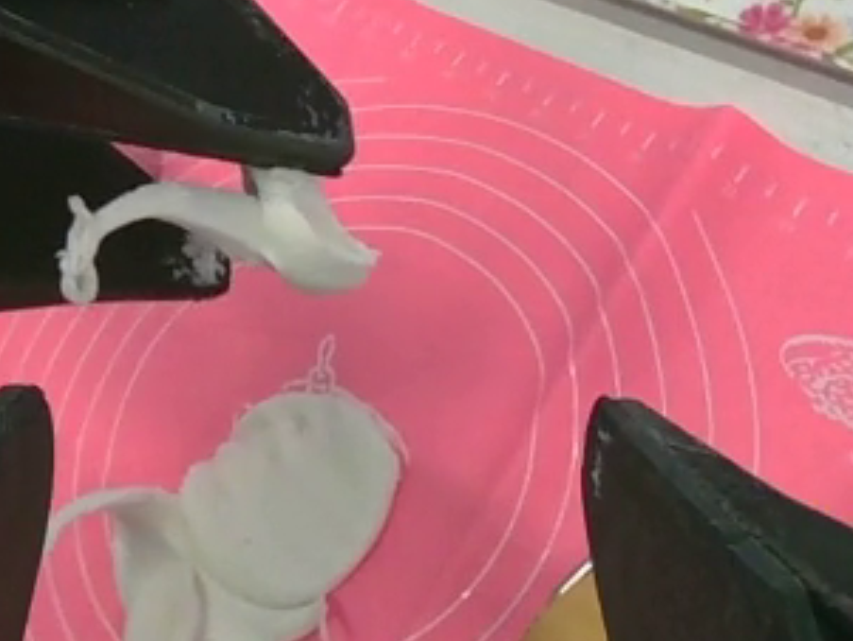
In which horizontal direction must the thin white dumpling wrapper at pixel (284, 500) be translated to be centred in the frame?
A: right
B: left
A
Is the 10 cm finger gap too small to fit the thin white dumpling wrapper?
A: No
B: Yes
A
